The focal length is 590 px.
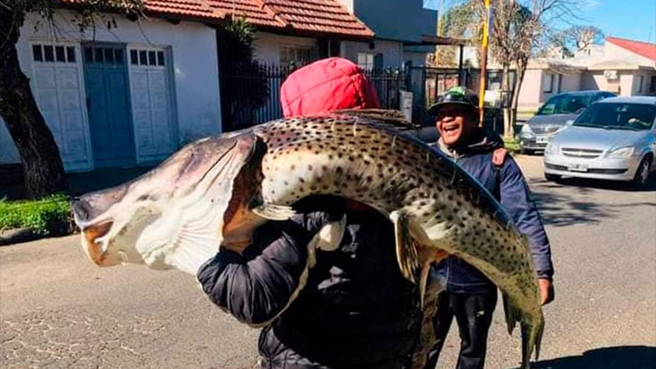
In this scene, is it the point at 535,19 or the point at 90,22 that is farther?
the point at 535,19

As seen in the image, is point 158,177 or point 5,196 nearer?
point 158,177

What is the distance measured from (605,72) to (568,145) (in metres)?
39.5

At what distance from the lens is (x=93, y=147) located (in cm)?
1118

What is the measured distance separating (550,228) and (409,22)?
13.7 meters

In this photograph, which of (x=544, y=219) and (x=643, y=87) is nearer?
(x=544, y=219)

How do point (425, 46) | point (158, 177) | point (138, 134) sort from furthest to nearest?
point (425, 46)
point (138, 134)
point (158, 177)

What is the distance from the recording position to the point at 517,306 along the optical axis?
2.19 meters

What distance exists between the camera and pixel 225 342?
4102 millimetres

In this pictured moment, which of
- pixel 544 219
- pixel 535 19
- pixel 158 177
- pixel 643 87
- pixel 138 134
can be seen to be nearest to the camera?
pixel 158 177

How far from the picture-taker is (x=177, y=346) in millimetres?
4035

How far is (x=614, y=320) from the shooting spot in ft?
14.9

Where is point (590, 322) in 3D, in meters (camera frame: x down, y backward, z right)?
(1.06, -4.53, 2.03)

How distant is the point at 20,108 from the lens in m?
8.09

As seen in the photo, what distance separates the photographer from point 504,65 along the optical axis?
18062 millimetres

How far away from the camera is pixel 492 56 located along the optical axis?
19.8 m

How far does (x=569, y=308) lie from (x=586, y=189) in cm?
635

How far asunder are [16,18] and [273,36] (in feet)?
28.2

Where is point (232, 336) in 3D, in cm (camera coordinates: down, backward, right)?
(109, -420, -68)

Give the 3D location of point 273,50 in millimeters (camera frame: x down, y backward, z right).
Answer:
(-3615, -15828, -1457)

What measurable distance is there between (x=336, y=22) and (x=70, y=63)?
823 centimetres

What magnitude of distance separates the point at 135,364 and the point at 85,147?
8.08m

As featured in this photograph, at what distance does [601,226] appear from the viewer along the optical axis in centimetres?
761
